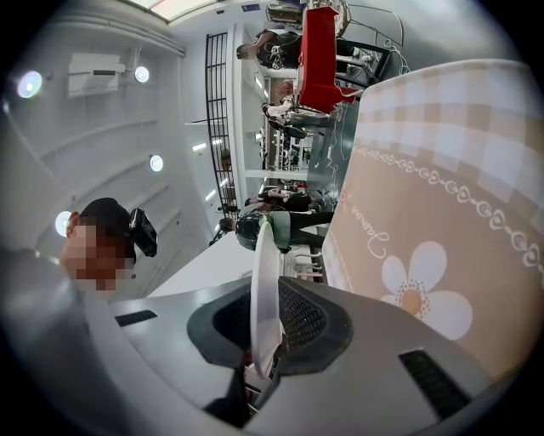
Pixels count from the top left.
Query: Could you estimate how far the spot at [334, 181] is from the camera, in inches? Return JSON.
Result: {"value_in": 81.2}
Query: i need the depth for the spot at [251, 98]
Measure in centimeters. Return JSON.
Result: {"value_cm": 387.0}
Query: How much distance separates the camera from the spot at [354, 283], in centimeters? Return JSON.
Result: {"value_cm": 28.0}
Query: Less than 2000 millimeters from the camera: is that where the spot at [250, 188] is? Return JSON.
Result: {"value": false}
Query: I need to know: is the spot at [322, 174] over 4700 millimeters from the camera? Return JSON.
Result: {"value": false}
